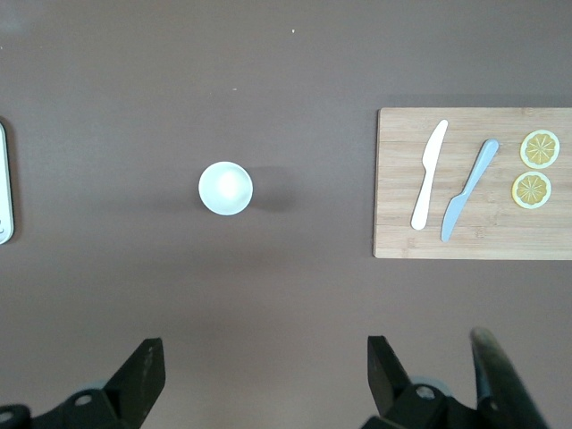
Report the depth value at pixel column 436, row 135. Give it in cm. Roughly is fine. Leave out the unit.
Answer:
53
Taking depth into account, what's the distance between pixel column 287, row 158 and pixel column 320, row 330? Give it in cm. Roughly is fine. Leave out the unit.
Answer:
30
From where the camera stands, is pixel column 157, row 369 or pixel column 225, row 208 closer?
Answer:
pixel column 157, row 369
